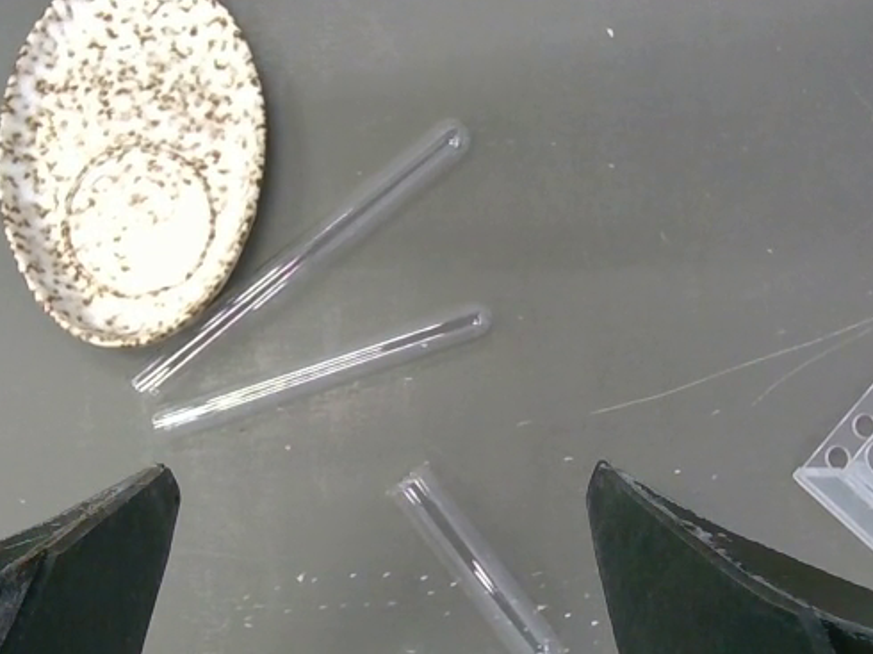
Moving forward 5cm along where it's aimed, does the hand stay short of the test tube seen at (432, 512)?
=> yes
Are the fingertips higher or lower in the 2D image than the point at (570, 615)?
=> In the 2D image, the fingertips appear higher than the point at (570, 615).
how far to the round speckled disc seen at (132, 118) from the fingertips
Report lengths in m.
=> The fingertips are 0.237m from the round speckled disc seen at (132, 118).
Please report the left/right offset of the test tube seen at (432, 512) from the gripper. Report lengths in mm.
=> Something like 18mm right.
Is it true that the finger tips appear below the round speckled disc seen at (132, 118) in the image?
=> Yes.
